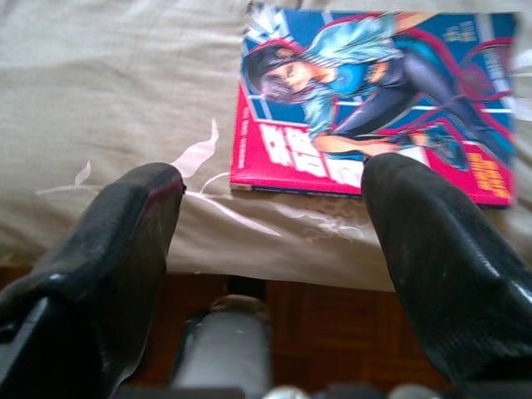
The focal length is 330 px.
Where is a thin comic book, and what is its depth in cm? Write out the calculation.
Pixel: (341, 89)
Edge pixels: (238, 100), (510, 110)
Apparent size = sqrt((510 - 238)^2 + (110 - 100)^2) = 272 px
Physical size: about 20.0 cm
Distance = focal length * physical size / apparent size = 330 * 20.0 / 272 = 24.3 cm
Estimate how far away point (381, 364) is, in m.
0.83
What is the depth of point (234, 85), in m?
0.26
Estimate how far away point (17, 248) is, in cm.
29.4
